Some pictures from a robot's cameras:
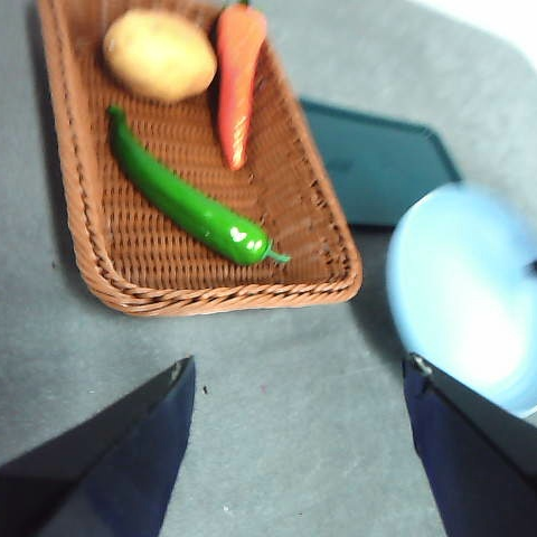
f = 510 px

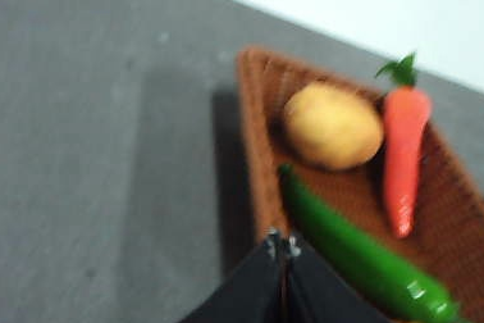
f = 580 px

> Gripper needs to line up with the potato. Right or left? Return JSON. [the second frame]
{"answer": "right"}
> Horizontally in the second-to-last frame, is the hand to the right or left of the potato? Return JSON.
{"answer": "right"}
